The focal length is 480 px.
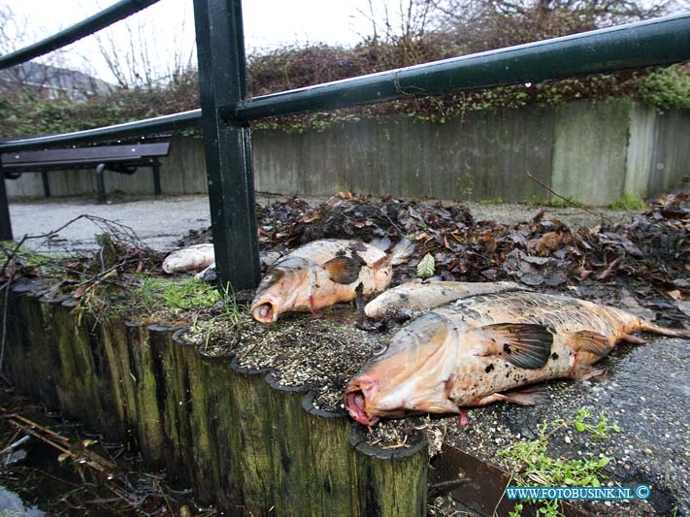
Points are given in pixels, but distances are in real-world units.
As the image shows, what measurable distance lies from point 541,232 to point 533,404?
2402 millimetres

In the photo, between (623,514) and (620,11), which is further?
(620,11)

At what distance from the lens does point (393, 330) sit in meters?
2.05

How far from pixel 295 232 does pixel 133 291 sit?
4.88 feet

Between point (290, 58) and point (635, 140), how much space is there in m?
6.37

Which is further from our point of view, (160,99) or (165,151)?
(160,99)

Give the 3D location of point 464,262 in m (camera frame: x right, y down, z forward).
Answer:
(0.77, 0.03, 3.10)

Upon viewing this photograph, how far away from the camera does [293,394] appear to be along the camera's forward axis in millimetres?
1644

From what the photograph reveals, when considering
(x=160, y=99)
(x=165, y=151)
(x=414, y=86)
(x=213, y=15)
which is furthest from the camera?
(x=160, y=99)

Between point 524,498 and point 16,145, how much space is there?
406cm

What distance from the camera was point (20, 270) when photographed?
3.20m

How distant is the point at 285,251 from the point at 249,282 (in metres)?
1.02

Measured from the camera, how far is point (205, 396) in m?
2.11

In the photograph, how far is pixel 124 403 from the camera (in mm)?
2643

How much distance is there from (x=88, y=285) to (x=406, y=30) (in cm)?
738

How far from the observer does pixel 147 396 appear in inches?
97.3

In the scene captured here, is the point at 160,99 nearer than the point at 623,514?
No

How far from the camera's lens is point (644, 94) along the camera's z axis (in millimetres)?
6928

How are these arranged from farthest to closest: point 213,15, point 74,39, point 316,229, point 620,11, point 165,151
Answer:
point 165,151 > point 620,11 > point 316,229 > point 74,39 > point 213,15

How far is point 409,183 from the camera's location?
864cm

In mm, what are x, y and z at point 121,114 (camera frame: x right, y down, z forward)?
(-5653, -3640, 12237)

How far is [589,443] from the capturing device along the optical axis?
133 centimetres

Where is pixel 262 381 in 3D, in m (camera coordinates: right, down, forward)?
(-0.31, 0.46, 1.79)
